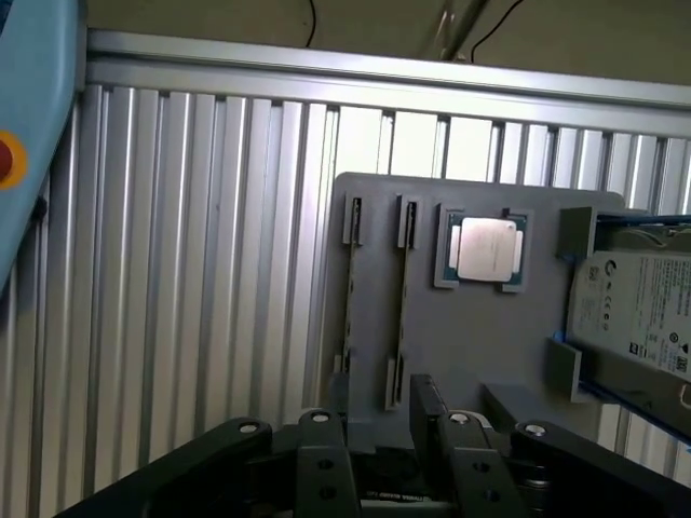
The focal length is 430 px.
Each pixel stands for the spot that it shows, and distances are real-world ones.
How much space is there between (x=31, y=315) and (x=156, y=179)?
13.6cm

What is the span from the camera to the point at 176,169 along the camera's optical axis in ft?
1.00

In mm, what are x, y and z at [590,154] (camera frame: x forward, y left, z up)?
(305, -178, 79)

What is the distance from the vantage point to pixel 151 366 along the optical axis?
0.31 meters

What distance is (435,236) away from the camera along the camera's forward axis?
29.8 cm

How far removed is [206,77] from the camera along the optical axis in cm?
29.9

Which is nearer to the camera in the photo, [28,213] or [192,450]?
[192,450]

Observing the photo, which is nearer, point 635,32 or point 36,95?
point 36,95

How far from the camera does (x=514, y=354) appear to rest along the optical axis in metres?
0.31

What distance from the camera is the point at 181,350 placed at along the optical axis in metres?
0.31

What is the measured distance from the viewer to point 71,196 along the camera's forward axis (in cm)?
30.4

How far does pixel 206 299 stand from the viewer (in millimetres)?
310

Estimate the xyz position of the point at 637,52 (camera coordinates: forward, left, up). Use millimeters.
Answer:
(1144, -798, 577)

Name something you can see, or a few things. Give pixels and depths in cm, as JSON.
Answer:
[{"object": "ram", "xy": [402, 308], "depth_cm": 29.8}, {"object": "processor chip", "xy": [483, 248], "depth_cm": 28.7}]

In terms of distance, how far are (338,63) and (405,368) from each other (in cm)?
21.9

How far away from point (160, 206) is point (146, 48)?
11.1 cm

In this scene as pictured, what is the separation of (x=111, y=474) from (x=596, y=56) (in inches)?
54.83

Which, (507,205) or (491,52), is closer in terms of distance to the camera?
(507,205)
